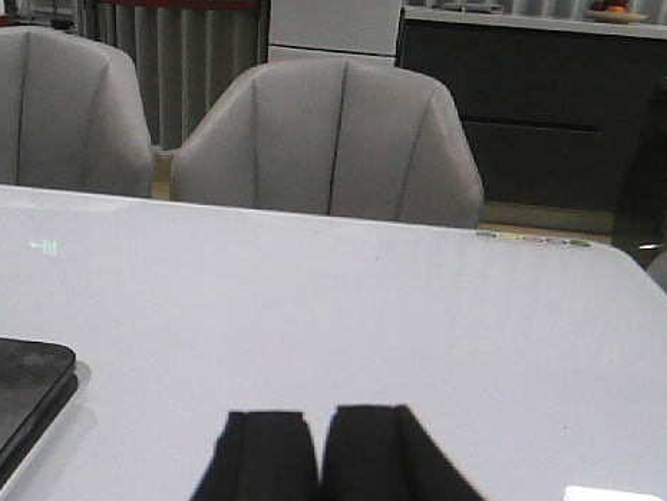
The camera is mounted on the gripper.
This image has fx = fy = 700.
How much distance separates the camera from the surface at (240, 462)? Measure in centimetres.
Approximately 10.1 centimetres.

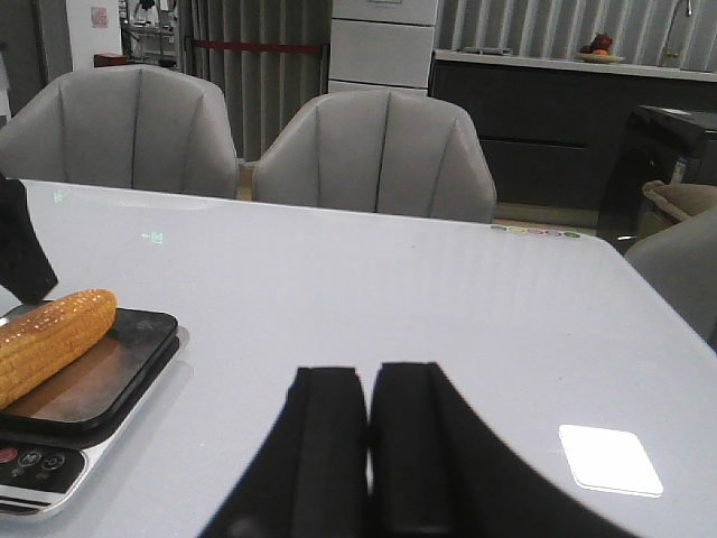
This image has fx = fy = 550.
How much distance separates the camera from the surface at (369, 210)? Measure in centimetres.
Approximately 118.4 centimetres.

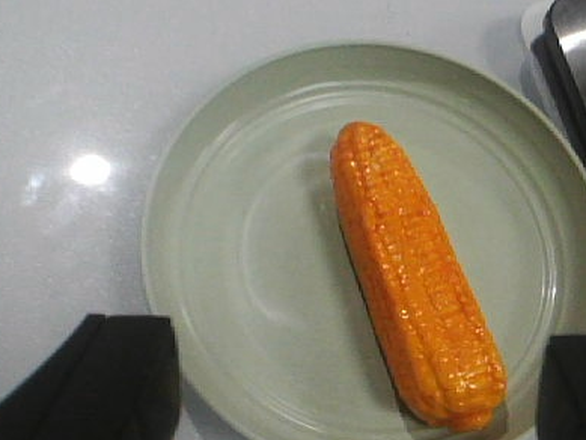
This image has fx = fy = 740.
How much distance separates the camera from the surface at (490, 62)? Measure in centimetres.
Approximately 38.3 centimetres.

